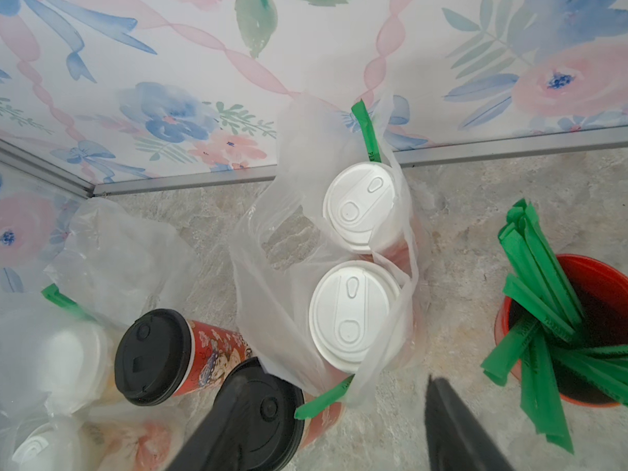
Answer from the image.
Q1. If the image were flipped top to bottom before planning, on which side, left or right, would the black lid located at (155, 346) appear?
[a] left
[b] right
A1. a

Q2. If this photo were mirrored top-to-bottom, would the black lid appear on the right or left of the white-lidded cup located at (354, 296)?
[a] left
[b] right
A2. a

